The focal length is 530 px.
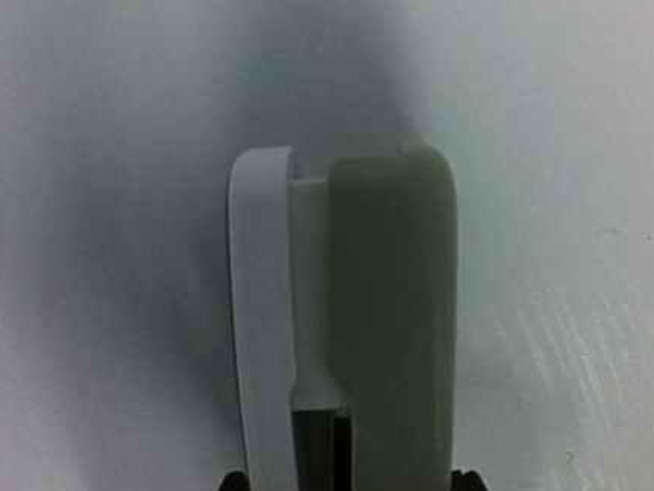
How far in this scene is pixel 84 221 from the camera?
0.379ft

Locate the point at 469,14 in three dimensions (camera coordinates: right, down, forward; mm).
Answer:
(31, -52, 107)

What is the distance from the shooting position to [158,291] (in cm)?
11.3

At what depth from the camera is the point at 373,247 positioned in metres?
0.075

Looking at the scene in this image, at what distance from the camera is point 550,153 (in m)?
0.104

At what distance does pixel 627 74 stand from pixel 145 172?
0.112 m

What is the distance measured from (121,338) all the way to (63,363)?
1.9 centimetres

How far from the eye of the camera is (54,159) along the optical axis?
0.117m

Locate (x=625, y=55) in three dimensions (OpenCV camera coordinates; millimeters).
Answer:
(69, -44, 103)

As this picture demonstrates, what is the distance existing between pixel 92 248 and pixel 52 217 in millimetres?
14

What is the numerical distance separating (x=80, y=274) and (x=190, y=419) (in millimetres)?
42

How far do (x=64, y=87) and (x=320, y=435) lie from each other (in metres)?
0.102

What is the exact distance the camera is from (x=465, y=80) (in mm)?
107

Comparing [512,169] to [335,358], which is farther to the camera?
[512,169]

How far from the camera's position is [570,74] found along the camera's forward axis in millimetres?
104

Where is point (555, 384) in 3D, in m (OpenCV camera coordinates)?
(0.048, 0.030, 0.103)

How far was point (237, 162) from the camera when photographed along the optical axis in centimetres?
11.1

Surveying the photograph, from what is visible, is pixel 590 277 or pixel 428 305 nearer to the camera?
pixel 428 305

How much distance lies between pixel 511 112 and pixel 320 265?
0.193 feet

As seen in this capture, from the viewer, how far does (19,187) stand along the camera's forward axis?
0.118 meters

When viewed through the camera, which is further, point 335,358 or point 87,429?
point 87,429
